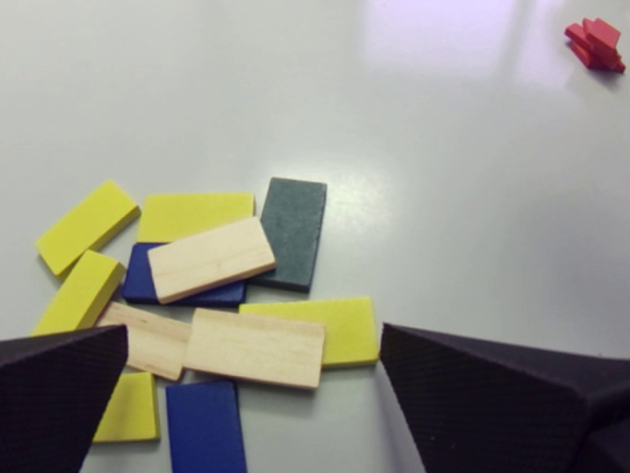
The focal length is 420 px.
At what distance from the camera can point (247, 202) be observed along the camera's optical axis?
147 mm

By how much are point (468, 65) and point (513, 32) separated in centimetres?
6.6

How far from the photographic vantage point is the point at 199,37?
0.216 metres

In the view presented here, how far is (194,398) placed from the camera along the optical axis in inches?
4.42

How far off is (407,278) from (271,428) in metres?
0.066

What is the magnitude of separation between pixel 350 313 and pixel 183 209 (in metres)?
0.069

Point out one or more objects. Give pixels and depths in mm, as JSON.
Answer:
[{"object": "blue brick", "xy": [207, 450], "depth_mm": 105}, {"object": "wood brick", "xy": [254, 348], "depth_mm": 118}]

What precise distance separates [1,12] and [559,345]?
0.470 metres

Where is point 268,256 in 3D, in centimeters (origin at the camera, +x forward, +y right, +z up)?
(13.2, -1.5, -0.6)

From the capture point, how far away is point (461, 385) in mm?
74

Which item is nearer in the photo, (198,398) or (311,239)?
(198,398)

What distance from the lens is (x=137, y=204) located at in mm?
147

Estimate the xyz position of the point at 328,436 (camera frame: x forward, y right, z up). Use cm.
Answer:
(11.3, 0.6, -5.8)

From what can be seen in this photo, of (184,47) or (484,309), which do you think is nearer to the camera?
(484,309)

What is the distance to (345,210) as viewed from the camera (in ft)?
0.506

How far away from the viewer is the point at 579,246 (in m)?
0.148

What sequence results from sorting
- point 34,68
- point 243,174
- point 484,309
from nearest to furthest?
point 484,309 < point 243,174 < point 34,68

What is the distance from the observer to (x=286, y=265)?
5.36 inches
